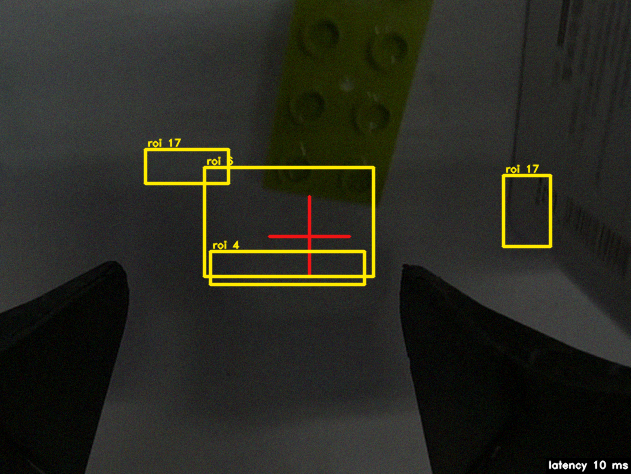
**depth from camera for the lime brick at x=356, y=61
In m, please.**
The depth is 0.123m.

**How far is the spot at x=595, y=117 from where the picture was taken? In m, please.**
It's roughly 0.113m from the lens.

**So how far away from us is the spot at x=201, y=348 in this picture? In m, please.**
Somewhere near 0.174m.

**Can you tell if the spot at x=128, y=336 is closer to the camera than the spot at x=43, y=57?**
no

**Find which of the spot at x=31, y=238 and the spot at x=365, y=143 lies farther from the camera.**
The spot at x=31, y=238 is the farther one.

